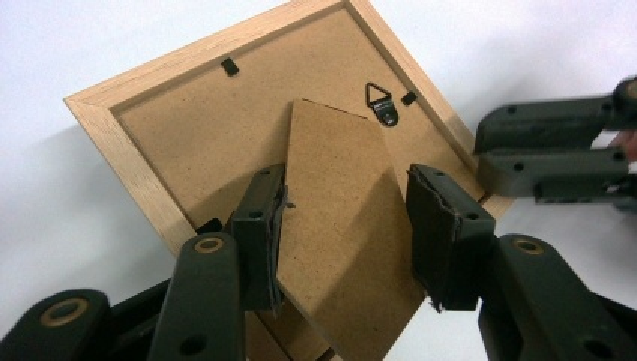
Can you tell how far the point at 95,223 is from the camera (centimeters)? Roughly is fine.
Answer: Its depth is about 12 centimetres.
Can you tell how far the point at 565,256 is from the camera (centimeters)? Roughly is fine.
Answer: Its depth is about 17 centimetres.
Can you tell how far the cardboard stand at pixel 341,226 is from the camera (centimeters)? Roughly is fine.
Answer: Its depth is about 9 centimetres.
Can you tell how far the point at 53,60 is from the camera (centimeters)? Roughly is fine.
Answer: Its depth is about 14 centimetres.
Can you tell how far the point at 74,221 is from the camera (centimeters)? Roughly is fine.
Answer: Its depth is about 12 centimetres.
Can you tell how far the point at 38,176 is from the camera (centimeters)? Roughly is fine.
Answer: Its depth is about 12 centimetres.
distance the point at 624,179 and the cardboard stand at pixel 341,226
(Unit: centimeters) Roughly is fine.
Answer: It's about 9 centimetres.
